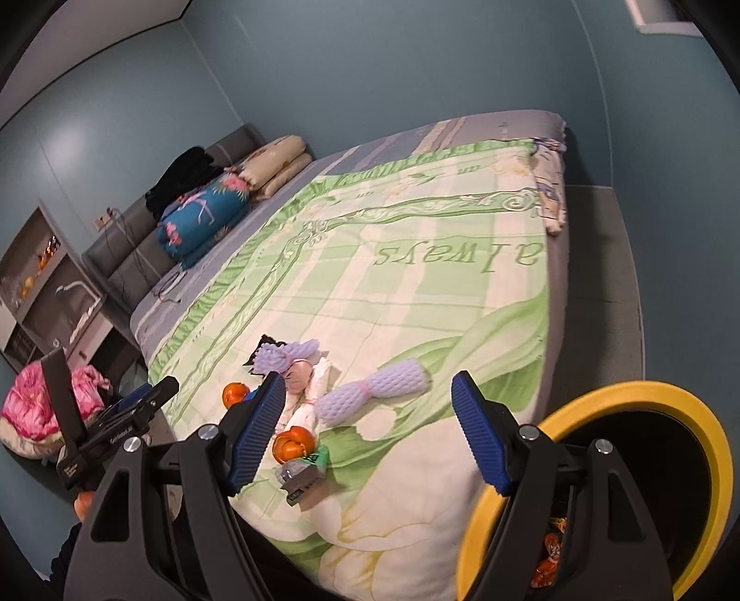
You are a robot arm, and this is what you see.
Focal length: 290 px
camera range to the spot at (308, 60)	1.39 meters.
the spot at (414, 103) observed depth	1.39 meters.
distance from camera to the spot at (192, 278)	1.30 meters.
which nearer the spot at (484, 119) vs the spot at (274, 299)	The spot at (274, 299).
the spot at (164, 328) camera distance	1.00 meters.
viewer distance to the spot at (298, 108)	1.77 meters.
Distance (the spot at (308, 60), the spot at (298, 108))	0.43 meters.
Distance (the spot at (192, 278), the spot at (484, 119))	1.71 meters.
